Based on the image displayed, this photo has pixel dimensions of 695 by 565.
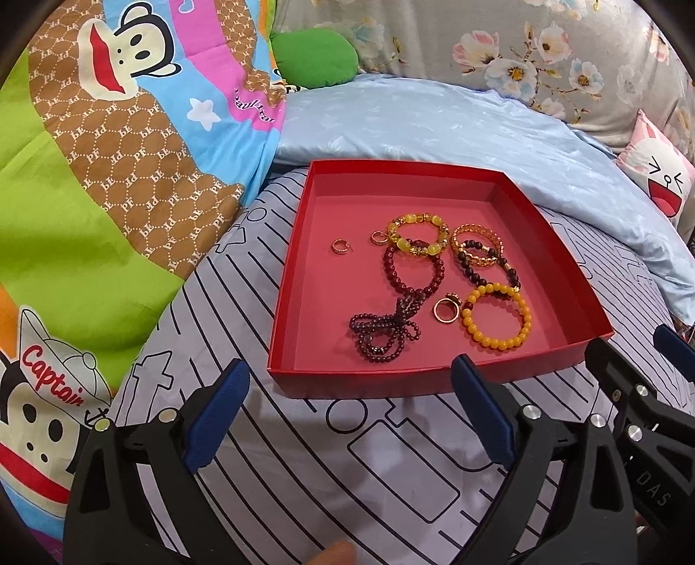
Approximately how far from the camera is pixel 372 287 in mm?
219

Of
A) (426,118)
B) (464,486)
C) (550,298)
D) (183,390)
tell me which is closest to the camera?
(464,486)

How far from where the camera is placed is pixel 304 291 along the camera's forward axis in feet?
0.71

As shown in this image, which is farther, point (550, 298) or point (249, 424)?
point (550, 298)

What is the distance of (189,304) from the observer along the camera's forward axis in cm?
20.7

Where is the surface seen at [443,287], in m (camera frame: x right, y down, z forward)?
(0.081, 0.005, 0.217)

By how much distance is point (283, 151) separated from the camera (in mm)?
352

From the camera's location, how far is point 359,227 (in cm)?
27.0

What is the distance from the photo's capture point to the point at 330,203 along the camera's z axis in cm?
29.9

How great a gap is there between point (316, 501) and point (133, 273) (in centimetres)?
26.3

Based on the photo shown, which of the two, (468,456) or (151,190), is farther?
(151,190)

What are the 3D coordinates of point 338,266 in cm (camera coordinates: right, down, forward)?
(-0.8, -1.4, 23.4)

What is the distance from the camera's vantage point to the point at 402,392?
150 mm

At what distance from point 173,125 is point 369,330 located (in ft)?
1.12

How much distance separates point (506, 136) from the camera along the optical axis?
435mm

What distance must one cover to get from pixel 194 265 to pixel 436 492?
296mm

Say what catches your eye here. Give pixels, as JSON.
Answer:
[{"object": "cartoon monkey quilt", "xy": [109, 174]}, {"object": "orange bead bracelet", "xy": [498, 316]}, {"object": "shallow red box", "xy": [304, 270]}, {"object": "bunched dark bead strand", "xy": [382, 333]}, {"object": "gold chain bracelet", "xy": [476, 260]}, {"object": "dark red bead bracelet", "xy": [413, 270]}]

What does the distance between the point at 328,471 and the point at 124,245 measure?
11.15 inches
